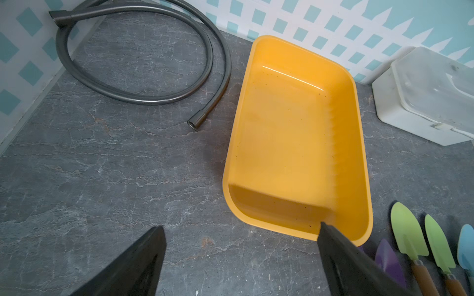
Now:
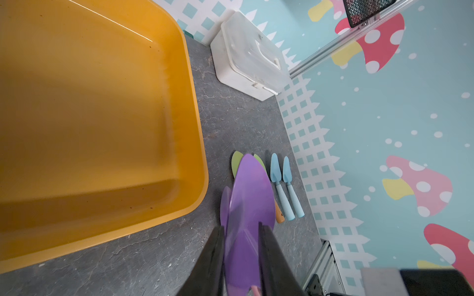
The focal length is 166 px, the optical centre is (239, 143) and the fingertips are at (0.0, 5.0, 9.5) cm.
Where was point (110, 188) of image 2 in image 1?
[285, 198]
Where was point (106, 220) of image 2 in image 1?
[283, 220]
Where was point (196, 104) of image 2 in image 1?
[363, 144]
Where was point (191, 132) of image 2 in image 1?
[355, 168]
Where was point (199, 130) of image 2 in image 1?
[365, 169]
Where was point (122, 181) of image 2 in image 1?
[292, 195]
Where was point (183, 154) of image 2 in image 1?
[341, 188]
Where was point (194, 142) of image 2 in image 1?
[358, 179]
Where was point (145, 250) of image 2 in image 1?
[302, 260]
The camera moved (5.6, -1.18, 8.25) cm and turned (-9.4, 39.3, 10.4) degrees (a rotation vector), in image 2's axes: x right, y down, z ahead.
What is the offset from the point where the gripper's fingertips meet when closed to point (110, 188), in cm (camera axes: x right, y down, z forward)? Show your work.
In image 1: (285, 198)
Lens distortion: small
Without the rotation = (285, 198) rotated by (9.4, -39.3, -10.4) degrees = (174, 171)
Parallax in x = 174 - 110 = 64 px
Pixels from centre = 174 - 239 = -65 px
Depth = (focal length * move right - pixels from centre * move ahead) / parallax = (166 * 5.6 - (-65) * 8.25) / 64 = (929.6 - (-536.25)) / 64 = 1465.85 / 64 = 22.9 cm
Right of the camera ≈ -17.8 cm
Down from the camera ≈ 5.9 cm
Offset = (right, down, depth) - fingertips = (-17.8, 5.9, 22.9) - (0.0, 5.0, 9.5) = (-17.8, 0.9, 13.4) cm
Between the fingers? no
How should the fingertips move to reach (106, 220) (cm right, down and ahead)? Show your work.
In image 1: (283, 220)
Lens distortion: small
Without the rotation = (283, 220) rotated by (9.4, -39.3, -10.4) degrees = (176, 192)
Parallax in x = 176 - 106 = 70 px
Pixels from centre = 176 - 239 = -63 px
Depth = (focal length * move right - pixels from centre * move ahead) / parallax = (166 * 5.6 - (-63) * 8.25) / 70 = (929.6 - (-519.75)) / 70 = 1449.35 / 70 = 20.7 cm
Right of the camera ≈ -16.6 cm
Down from the camera ≈ 9.0 cm
Offset = (right, down, depth) - fingertips = (-16.6, 9.0, 20.7) - (0.0, 5.0, 9.5) = (-16.6, 4.0, 11.2) cm
Between the fingers? no
